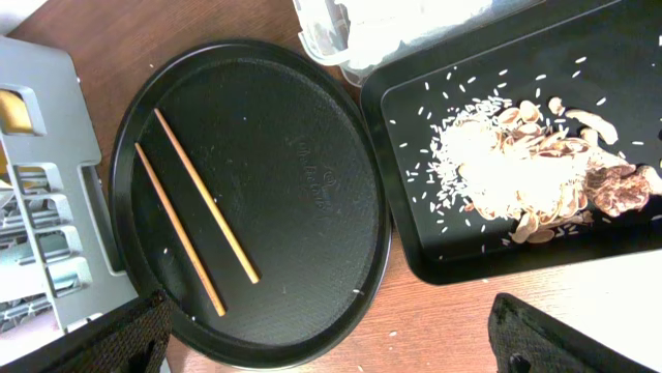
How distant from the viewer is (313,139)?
1.136 feet

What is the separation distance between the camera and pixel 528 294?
29.0 cm

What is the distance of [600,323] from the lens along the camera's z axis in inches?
10.72

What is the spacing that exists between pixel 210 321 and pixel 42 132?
312 mm

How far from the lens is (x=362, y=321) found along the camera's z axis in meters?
0.347

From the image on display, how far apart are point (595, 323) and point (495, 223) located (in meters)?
0.111

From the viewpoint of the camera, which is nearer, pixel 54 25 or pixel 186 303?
pixel 186 303

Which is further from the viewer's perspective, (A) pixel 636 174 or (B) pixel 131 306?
(A) pixel 636 174

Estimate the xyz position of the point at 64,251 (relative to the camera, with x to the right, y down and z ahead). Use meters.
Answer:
(-0.314, 0.078, 0.397)

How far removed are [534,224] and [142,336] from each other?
294 mm

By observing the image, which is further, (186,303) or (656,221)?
(186,303)

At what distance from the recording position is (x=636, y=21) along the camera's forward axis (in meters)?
0.249

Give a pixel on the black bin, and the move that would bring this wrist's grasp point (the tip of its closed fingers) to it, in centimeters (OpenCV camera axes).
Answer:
(621,249), offset (21.4, 1.2, 14.8)

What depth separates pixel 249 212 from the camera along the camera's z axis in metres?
0.382

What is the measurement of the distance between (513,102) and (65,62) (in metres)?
0.558

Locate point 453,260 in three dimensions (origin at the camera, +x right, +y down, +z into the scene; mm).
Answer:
(115, 69, 307)

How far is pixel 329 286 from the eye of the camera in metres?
0.354

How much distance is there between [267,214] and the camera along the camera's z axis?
0.374 meters
